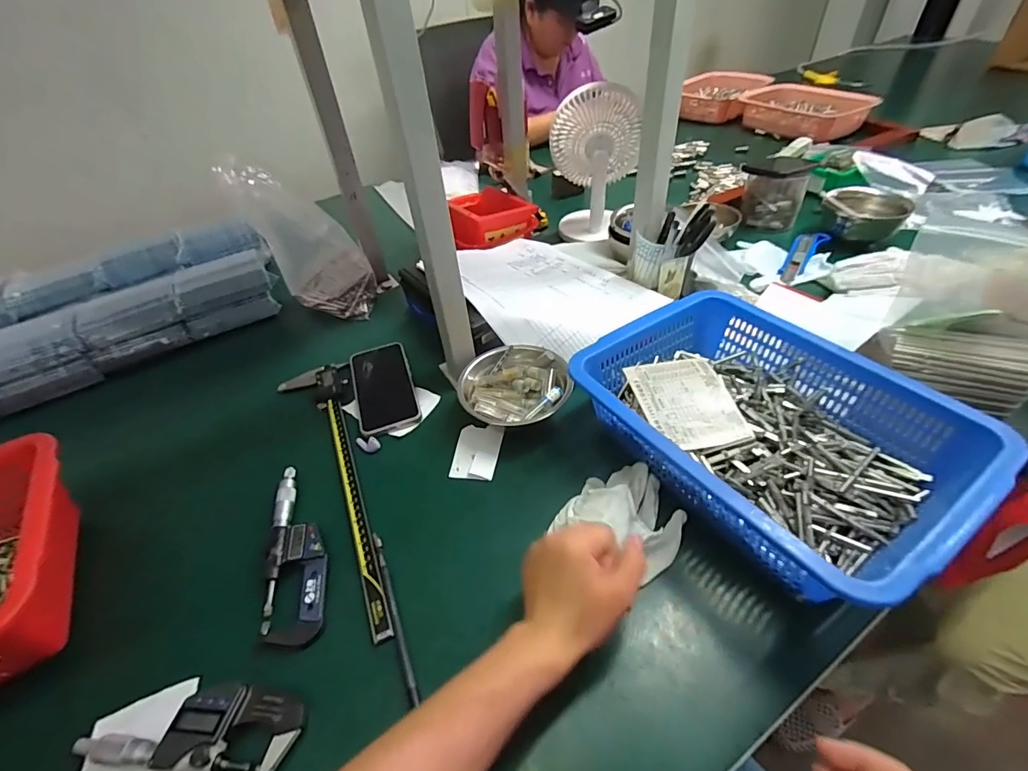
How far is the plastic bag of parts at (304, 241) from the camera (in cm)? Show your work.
Endpoints: (256, 167), (358, 320)
Actual size ≈ 28.0 cm
Size in the image = √((358 - 256)² + (320 - 167)²) = 184 px
Focal length ≈ 460 px
Distance from the camera = focal length · actual size / size in the image = 460 · 28.0 / 184 = 70.0 cm
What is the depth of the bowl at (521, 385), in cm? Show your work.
Endpoints: (455, 386), (573, 385)
Actual size ≈ 13.7 cm
Size in the image = √((573 - 455)² + (386 - 385)²) = 118 px
Distance from the camera = focal length · actual size / size in the image = 460 · 13.7 / 118 = 53.4 cm
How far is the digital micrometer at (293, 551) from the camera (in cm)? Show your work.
Endpoints: (294, 467), (278, 646)
Actual size ≈ 17.1 cm
Size in the image = √((294 - 278)² + (646 - 467)²) = 180 px
Distance from the camera = focal length · actual size / size in the image = 460 · 17.1 / 180 = 43.7 cm
